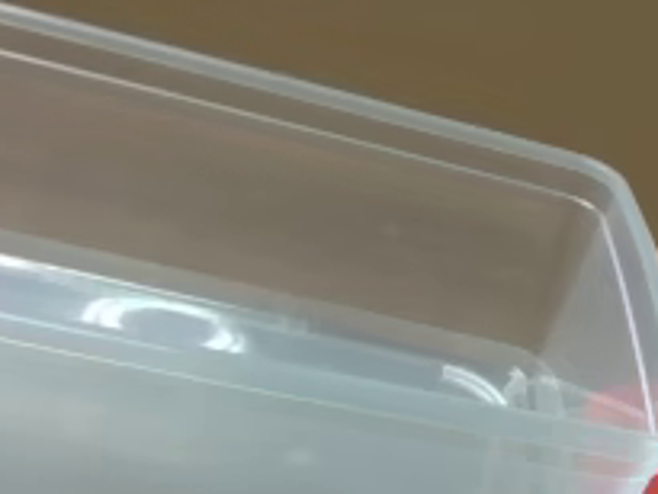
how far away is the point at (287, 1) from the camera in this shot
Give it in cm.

around 58.9 cm

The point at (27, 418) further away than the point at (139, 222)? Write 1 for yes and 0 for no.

0

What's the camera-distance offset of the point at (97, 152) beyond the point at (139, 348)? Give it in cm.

around 17.3 cm

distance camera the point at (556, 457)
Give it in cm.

around 24.6 cm

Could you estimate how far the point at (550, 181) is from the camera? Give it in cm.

around 39.5 cm

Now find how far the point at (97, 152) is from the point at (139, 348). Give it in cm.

around 18.7 cm

